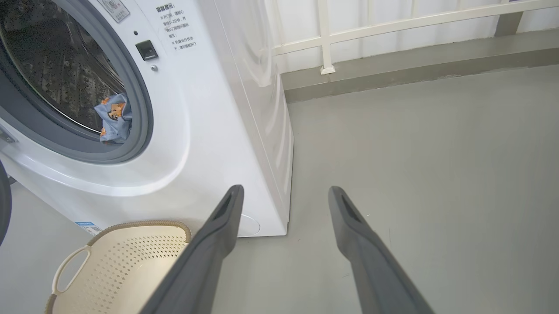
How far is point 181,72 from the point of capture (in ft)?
0.911

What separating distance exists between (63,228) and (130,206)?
1.560 ft

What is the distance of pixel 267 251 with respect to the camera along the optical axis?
0.524 m

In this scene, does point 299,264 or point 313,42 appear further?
point 313,42

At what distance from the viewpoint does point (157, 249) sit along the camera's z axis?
20.76 inches

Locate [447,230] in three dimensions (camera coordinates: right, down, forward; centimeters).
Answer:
(37.1, 16.8, 46.2)

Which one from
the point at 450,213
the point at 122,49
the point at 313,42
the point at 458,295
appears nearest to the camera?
the point at 122,49

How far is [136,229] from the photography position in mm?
491

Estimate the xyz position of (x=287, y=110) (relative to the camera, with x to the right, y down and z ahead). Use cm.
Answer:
(2.7, -14.9, 72.1)

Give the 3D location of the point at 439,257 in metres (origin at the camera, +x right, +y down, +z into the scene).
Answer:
(0.329, 0.212, 0.428)

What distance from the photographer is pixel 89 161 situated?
410mm

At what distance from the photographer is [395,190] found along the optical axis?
0.563 metres

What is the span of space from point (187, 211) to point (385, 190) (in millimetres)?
498

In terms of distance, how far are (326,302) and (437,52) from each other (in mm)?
1105

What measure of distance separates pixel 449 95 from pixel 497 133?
0.784 ft

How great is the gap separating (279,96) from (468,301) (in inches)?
23.82

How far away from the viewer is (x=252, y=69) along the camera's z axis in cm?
38.7

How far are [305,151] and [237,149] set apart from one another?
432 mm

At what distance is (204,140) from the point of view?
13.61 inches

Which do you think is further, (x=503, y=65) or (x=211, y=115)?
(x=503, y=65)

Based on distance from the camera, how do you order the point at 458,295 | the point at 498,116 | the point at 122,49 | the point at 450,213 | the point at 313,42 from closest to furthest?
the point at 122,49, the point at 458,295, the point at 450,213, the point at 498,116, the point at 313,42

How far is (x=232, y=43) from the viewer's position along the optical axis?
1.010 feet

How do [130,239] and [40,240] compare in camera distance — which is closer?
[130,239]
